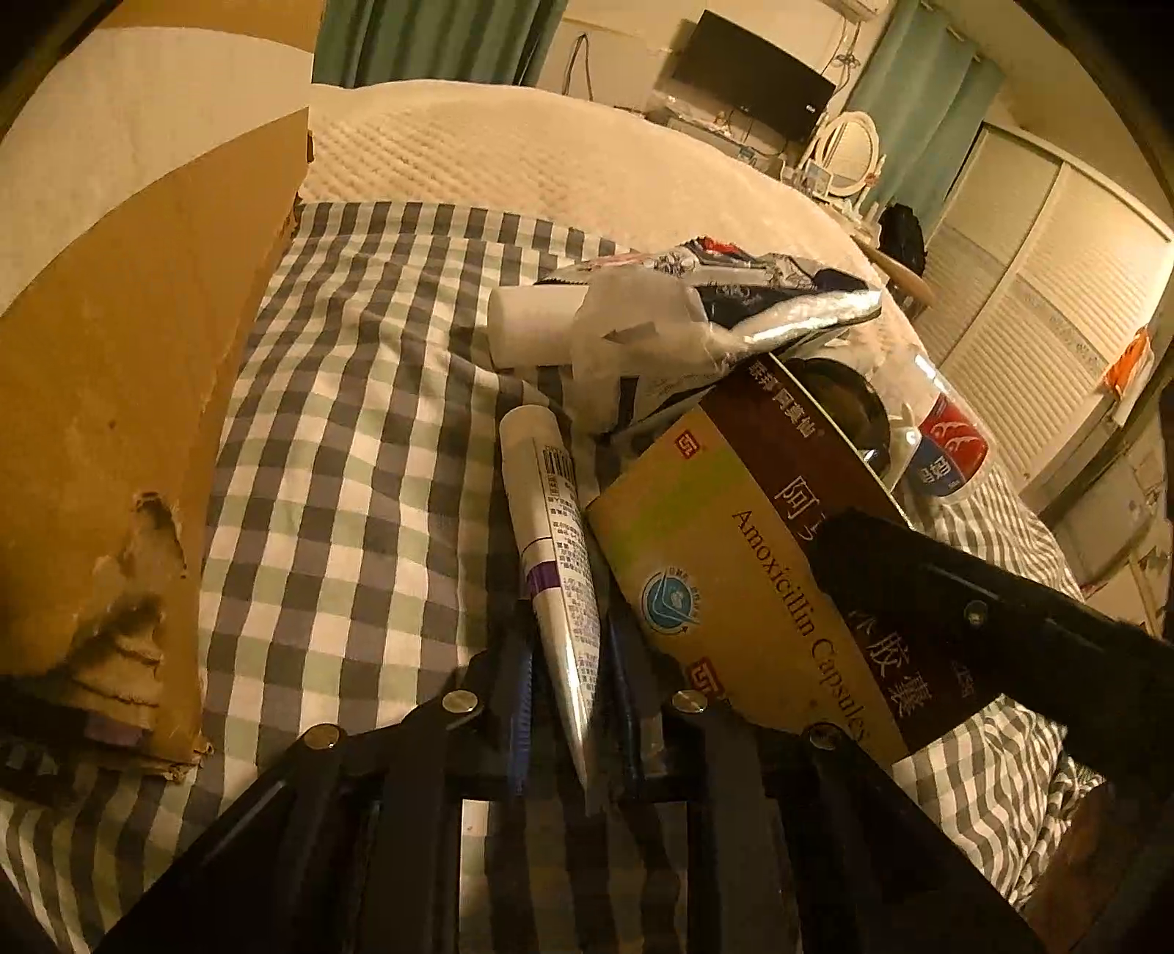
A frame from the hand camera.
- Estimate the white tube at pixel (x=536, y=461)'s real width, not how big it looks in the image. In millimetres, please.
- about 15 mm
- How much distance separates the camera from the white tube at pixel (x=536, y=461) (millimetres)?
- about 119 mm
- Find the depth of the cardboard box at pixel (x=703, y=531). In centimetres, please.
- about 10.2 cm
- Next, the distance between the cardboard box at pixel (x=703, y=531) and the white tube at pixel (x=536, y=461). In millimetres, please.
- about 47 mm
